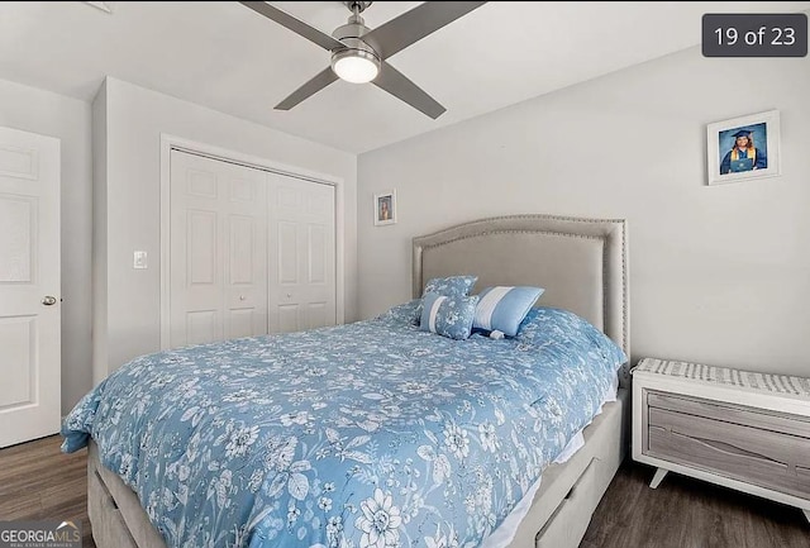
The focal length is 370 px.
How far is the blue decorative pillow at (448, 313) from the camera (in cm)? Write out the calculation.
Endpoints: (419, 316), (474, 316)
True span ≈ 31.6 cm
Span in the image = 474 - 419 = 55 px
Distance = focal length * true span / span in the image = 370 * 31.6 / 55 = 212.6 cm
